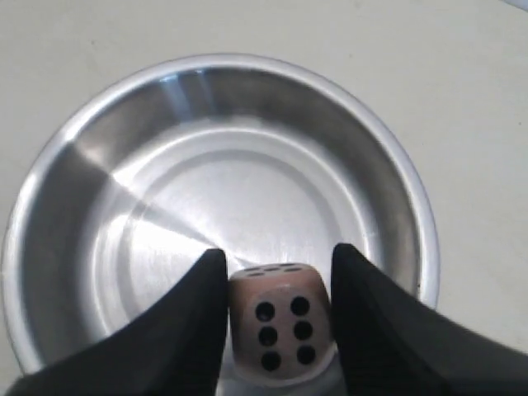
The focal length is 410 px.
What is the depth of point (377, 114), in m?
0.235
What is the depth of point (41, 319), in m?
0.171
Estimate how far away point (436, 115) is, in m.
0.234
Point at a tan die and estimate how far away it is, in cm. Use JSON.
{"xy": [278, 322], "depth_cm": 10.9}
